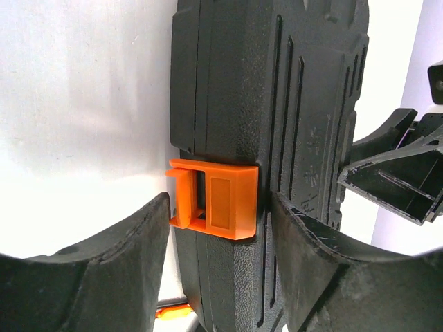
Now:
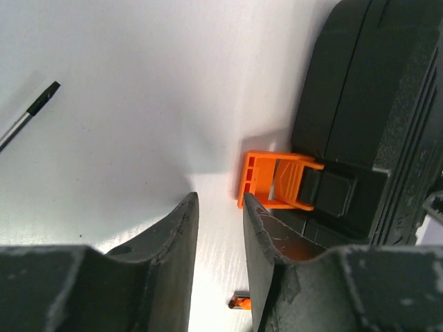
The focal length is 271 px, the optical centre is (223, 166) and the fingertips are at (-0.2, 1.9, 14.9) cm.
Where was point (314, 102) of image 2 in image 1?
[180, 90]
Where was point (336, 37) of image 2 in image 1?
[185, 14]
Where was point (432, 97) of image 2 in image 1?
[300, 71]
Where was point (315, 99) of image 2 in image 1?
[180, 86]
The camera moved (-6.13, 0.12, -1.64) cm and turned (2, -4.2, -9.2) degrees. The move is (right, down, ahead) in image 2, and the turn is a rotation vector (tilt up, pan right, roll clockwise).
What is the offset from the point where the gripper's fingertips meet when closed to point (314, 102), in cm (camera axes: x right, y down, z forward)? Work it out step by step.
Match in image 1: (180, 90)
Lens distortion: small
Without the rotation = (180, 90) rotated by (-2, 4.2, 9.2) degrees = (212, 96)
Shift in x = 212 - 314 = -102 px
Pixels from centre = 212 - 223 = -11 px
Depth = (focal length * move right - pixels from centre * move ahead) / shift = (271 * (-6.13) - (-11) * (-1.64)) / (-102) = (-1661.23 - 18.04) / (-102) = -1679.27 / (-102) = 16.5 cm
Right of the camera = (x - centre x) * depth / focal length = (314 - 223) * 16.5 / 271 = 5.5 cm
Down from the camera = (y - centre y) * depth / focal length = (102 - 166) * 16.5 / 271 = -3.9 cm
Offset = (right, down, depth) - fingertips = (5.5, -3.9, 16.5) - (-0.2, 1.9, 14.9) = (5.7, -5.8, 1.6) cm
Would closing now pinch that exact spot? no
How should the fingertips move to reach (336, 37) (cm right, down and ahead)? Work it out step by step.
Match in image 1: (185, 14)
Lens distortion: small
Without the rotation = (185, 14) rotated by (-2, 4.2, 9.2) degrees = (229, 24)
Shift in x = 229 - 336 = -107 px
Pixels from centre = 229 - 223 = 6 px
Depth = (focal length * move right - pixels from centre * move ahead) / shift = (271 * (-6.13) - 6 * (-1.64)) / (-107) = (-1661.23 - (-9.84)) / (-107) = -1651.39 / (-107) = 15.4 cm
Right of the camera: about 6.5 cm
Down from the camera: about -7.5 cm
Offset = (right, down, depth) - fingertips = (6.5, -7.5, 15.4) - (-0.2, 1.9, 14.9) = (6.7, -9.4, 0.5) cm
Would closing now pinch that exact spot? no
